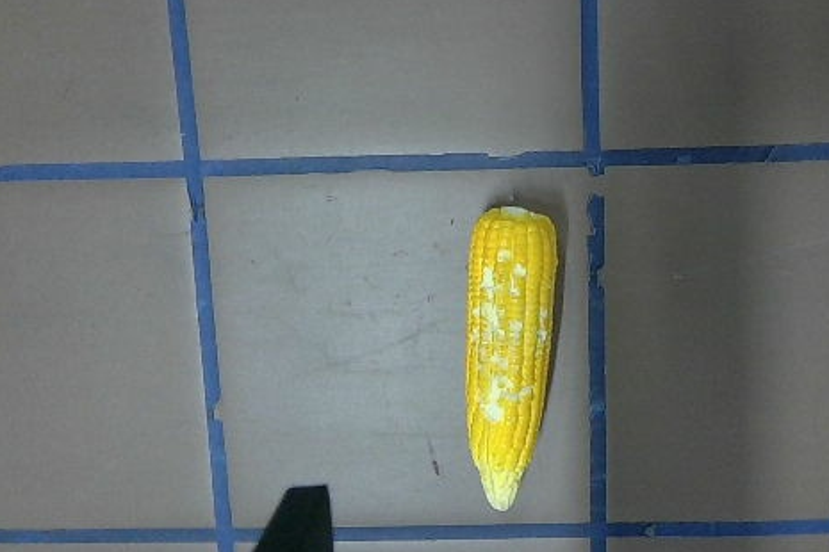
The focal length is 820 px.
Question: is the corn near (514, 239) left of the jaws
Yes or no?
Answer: yes

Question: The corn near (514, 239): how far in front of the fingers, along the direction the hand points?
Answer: 290 millimeters

